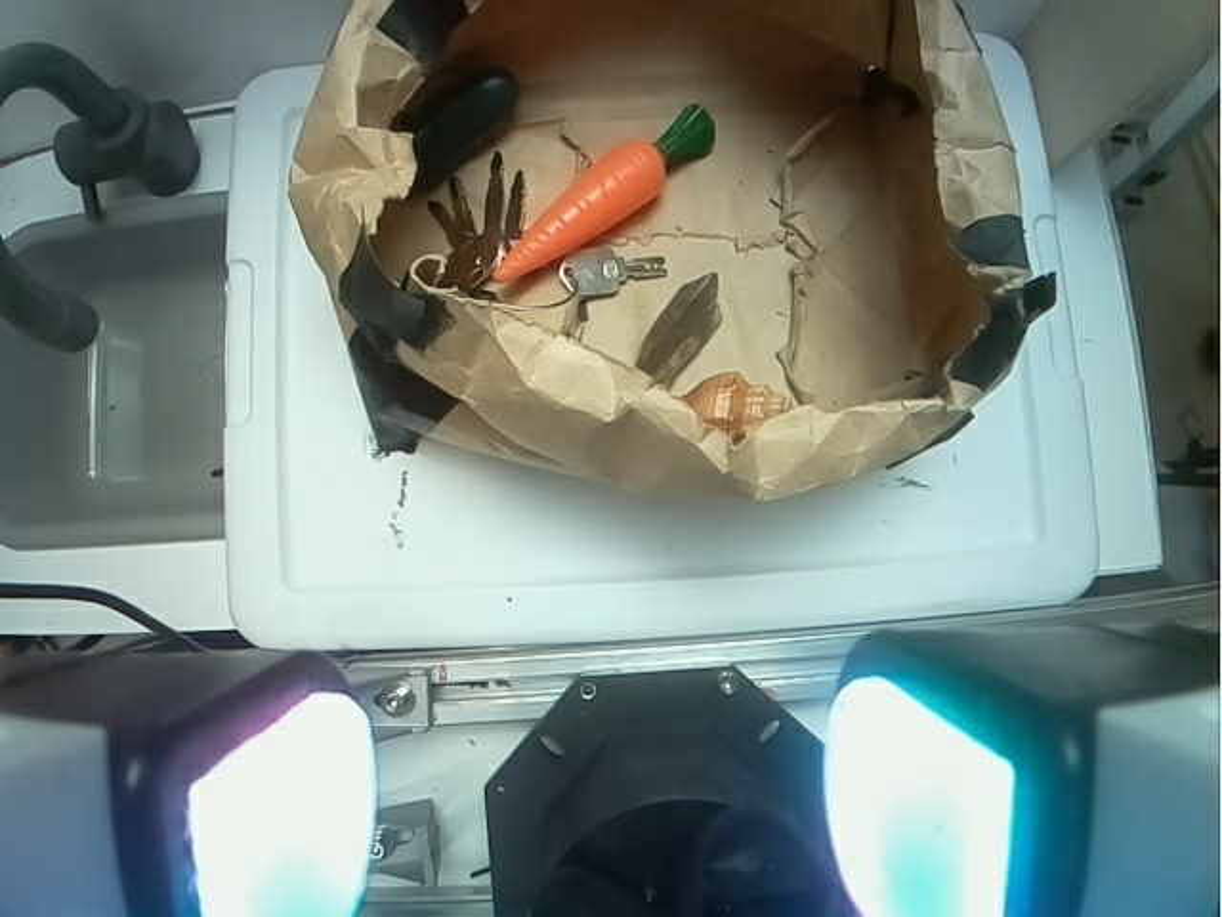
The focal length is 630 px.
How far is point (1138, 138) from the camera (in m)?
0.301
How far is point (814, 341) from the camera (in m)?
0.305
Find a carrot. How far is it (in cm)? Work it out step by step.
Position in the image: (625, 180)
Edges: (493, 278), (709, 116)
Span in the image = √((709 - 493)² + (278 - 116)²) = 270 px
Real span ≈ 13.1 cm
Depth = focal length · real span / span in the image = 630 · 13.1 / 270 = 30.6 cm
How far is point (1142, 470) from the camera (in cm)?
29.3
